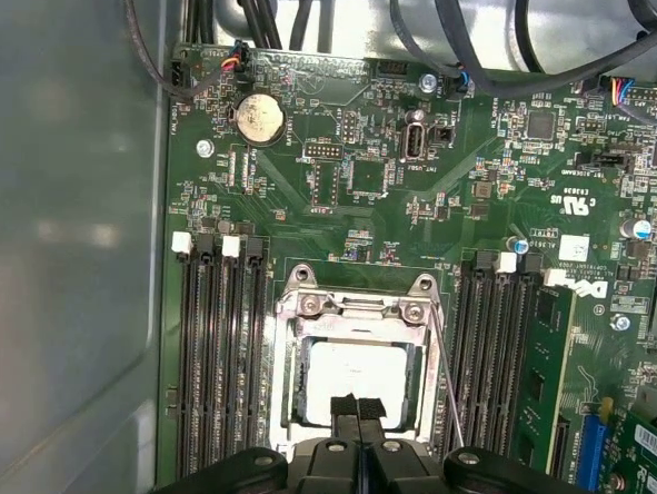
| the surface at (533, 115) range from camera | 19 cm |
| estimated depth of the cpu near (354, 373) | 20 cm |
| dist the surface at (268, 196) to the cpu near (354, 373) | 9 cm |
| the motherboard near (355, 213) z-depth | 20 cm |
